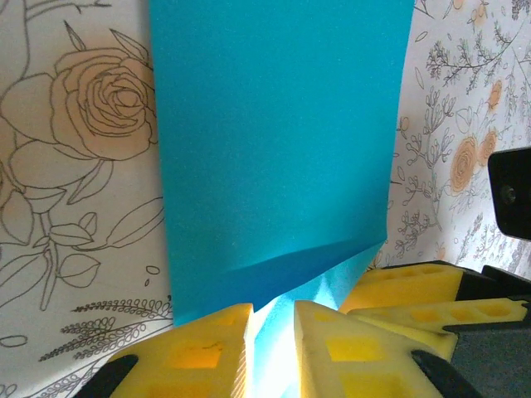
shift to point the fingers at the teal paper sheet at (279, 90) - right 0 in, up 2 in
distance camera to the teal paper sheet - 4 in
